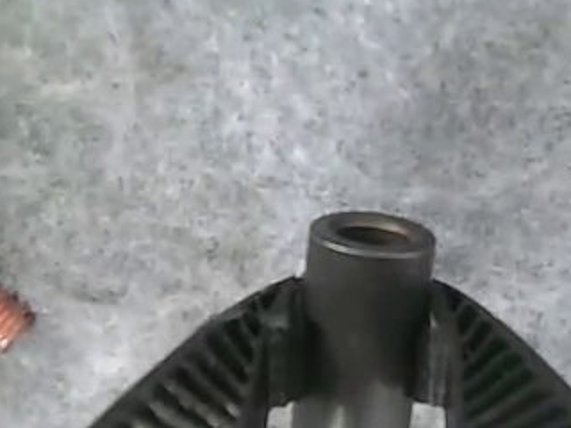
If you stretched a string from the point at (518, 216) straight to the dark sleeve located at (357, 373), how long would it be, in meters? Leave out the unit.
0.044
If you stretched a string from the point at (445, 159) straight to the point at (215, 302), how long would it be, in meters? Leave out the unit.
0.051
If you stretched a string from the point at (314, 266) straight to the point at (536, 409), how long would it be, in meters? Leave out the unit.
0.038
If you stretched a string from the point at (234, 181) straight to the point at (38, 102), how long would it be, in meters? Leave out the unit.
0.037
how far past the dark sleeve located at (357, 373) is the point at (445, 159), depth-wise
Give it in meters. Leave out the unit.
0.021
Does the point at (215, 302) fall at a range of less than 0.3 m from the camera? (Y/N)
Y
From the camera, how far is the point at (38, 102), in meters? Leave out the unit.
0.151
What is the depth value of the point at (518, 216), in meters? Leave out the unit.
0.141
